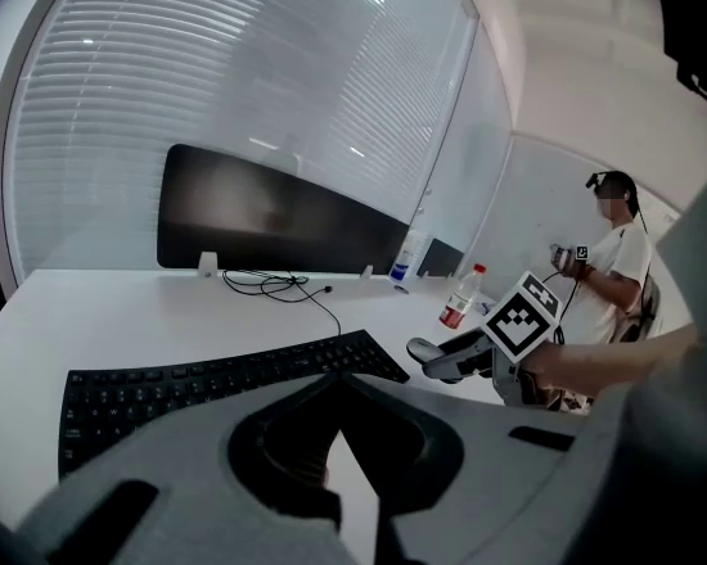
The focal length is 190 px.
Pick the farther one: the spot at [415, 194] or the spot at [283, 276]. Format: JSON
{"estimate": "spot at [415, 194]"}
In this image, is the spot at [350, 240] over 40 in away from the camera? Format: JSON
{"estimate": false}
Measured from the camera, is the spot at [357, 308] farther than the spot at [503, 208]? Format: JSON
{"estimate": false}
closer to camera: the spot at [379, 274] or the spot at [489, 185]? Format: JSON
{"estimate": "spot at [379, 274]"}
